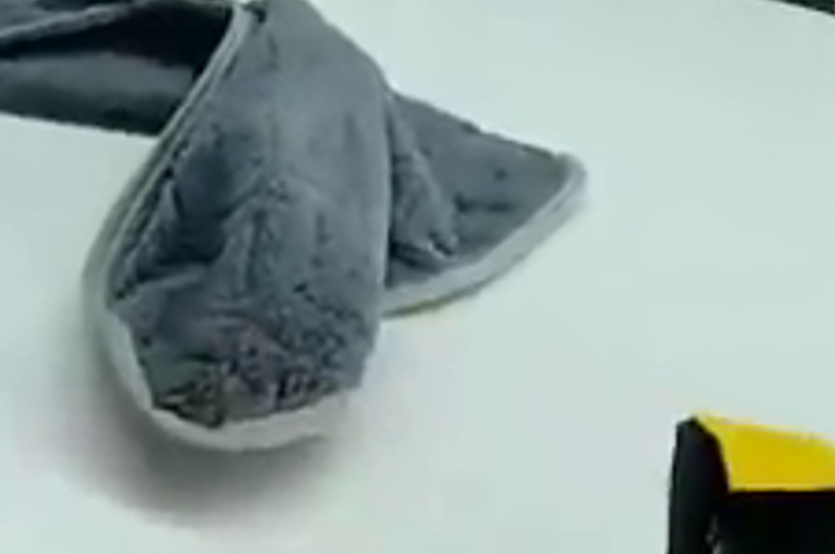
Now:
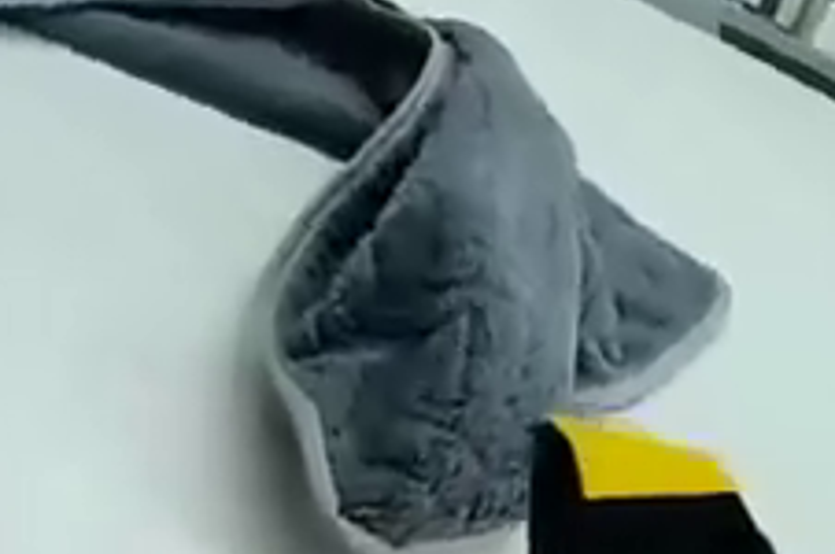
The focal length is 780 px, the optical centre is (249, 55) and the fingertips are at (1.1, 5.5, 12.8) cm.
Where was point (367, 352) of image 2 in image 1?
[177, 277]
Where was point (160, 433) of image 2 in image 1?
[13, 389]
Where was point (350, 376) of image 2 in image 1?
[158, 298]
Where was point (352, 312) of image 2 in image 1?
[162, 247]
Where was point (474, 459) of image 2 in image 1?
[270, 340]
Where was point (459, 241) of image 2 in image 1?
[240, 165]
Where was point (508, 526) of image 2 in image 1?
[323, 399]
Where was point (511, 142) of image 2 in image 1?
[302, 75]
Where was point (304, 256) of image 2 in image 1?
[131, 221]
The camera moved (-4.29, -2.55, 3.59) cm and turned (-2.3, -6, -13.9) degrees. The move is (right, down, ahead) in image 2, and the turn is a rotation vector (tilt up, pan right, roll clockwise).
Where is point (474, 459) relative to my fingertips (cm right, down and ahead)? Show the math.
Match in image 1: (270, 340)
Lens distortion: too large to triangulate
Depth by eye ≈ 15.5 cm
Right of the camera ≈ 5.1 cm
Down from the camera ≈ 9.2 cm
Offset = (right, down, depth) − fingertips = (5.1, 9.2, 15.5) − (1.1, 5.5, 12.8) = (4.0, 3.7, 2.7) cm
Would closing now pinch that exact spot? no
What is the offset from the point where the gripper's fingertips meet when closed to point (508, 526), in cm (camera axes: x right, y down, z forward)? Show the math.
Match in image 1: (323, 399)
Lens distortion: too large to triangulate
Depth by eye ≈ 15.2 cm
Right of the camera ≈ 6.1 cm
Down from the camera ≈ 11.1 cm
Offset = (right, down, depth) − fingertips = (6.1, 11.1, 15.2) − (1.1, 5.5, 12.8) = (5.0, 5.6, 2.4) cm
Would closing now pinch that exact spot? no
